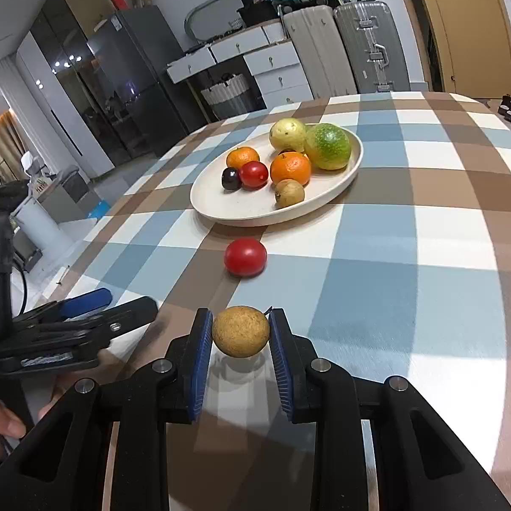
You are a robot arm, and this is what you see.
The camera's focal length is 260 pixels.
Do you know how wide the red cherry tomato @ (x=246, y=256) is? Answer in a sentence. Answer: The red cherry tomato @ (x=246, y=256) is roughly 3.2 centimeters across.
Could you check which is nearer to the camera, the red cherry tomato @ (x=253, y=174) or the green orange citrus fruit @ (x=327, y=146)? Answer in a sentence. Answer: The nearer to the camera, of the red cherry tomato @ (x=253, y=174) and the green orange citrus fruit @ (x=327, y=146), is the green orange citrus fruit.
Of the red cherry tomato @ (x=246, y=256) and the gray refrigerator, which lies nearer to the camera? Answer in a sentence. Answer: In this photo, of the red cherry tomato @ (x=246, y=256) and the gray refrigerator, the one closer to the camera is the red cherry tomato.
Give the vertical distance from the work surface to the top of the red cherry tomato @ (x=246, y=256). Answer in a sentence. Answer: Measured up from the work surface, the highest point of the red cherry tomato @ (x=246, y=256) is at 2.6 centimeters.
